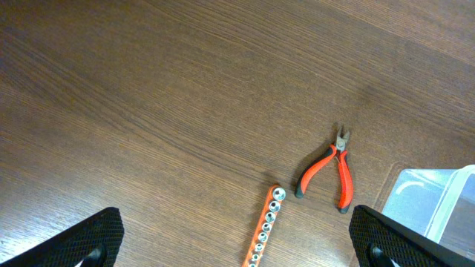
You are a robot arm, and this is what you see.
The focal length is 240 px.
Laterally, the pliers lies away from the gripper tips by 131 mm right.
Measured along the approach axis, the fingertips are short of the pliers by 206 mm.
